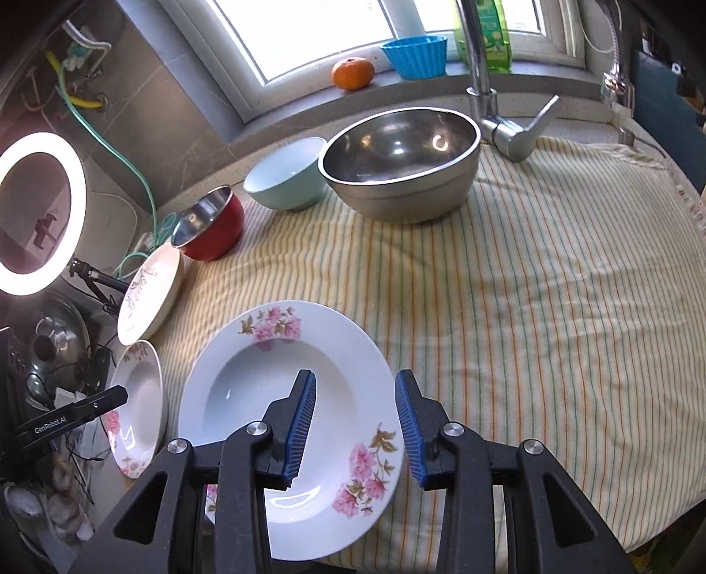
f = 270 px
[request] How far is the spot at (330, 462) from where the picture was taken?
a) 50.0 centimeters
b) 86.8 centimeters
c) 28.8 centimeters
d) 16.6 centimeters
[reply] d
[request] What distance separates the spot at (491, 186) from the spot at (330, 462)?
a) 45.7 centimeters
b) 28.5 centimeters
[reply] b
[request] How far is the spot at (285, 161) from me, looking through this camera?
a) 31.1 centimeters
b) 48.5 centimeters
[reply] a
